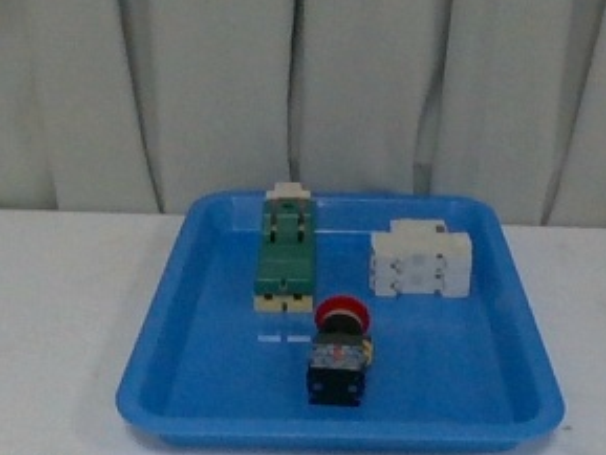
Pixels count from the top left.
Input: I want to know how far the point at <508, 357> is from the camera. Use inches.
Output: 21.5 in.
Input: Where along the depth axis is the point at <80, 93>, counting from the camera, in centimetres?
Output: 70.0 cm.
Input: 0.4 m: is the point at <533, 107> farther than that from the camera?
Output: Yes.
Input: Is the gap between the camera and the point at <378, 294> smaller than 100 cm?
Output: Yes.
